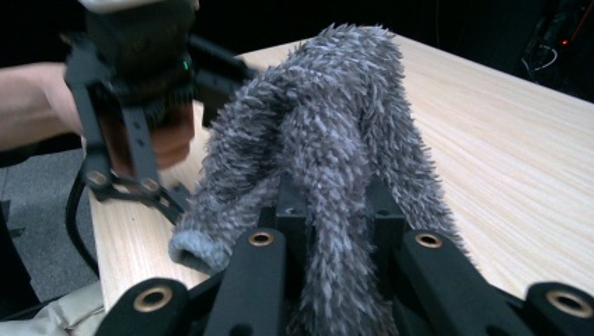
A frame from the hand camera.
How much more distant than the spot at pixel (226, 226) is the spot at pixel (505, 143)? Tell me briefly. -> Just about 0.249 metres.
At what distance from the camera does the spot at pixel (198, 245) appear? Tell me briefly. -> Around 0.104 metres.
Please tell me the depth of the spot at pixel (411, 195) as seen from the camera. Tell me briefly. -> Maybe 0.099 metres.
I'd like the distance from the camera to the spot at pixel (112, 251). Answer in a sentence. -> I'd estimate 0.247 metres.
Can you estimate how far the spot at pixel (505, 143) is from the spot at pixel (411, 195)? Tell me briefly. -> 0.320 metres
